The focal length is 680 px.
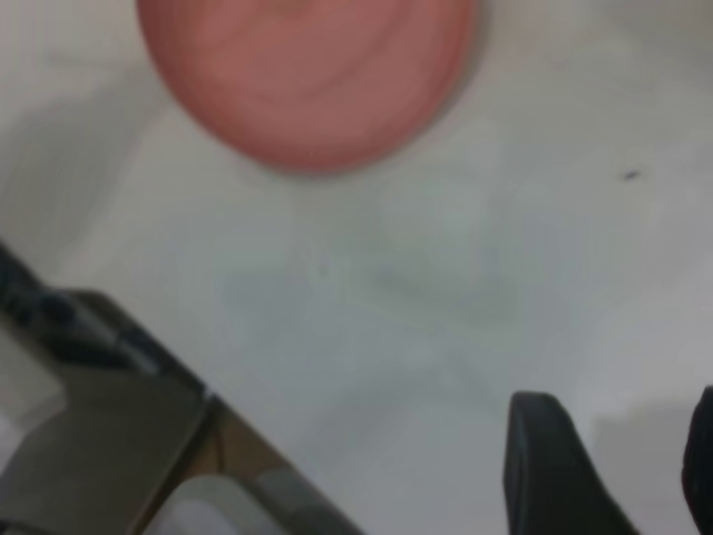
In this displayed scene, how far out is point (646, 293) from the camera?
13.69 inches

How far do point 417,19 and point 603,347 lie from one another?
0.764ft

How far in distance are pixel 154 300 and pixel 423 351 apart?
192mm

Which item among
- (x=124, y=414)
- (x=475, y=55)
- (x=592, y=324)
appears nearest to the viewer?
(x=592, y=324)

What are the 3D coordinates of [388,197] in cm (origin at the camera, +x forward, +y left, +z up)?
(41.3, -2.3, 4.6)

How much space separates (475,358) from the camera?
0.37 meters

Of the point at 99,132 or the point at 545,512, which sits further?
the point at 99,132

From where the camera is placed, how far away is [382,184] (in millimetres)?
417

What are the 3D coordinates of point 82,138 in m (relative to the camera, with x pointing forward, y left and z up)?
(0.518, 0.203, 0.102)

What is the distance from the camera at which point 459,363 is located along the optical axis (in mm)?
374

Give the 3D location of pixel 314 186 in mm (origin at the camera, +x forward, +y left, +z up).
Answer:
(434, 23, 56)

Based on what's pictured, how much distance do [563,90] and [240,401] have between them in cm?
26.5

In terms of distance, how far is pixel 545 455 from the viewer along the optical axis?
10.0cm

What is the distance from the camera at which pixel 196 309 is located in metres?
0.45

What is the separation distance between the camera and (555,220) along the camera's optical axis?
1.225 feet

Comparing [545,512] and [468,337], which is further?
[468,337]

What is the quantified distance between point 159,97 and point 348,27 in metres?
0.15

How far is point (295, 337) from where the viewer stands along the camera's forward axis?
1.359 feet

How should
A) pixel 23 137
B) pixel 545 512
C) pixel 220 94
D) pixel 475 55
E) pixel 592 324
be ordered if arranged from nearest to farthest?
1. pixel 545 512
2. pixel 592 324
3. pixel 475 55
4. pixel 220 94
5. pixel 23 137

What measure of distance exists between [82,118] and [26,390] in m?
0.66

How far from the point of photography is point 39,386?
1.06m

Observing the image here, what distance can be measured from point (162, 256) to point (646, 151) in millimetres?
309
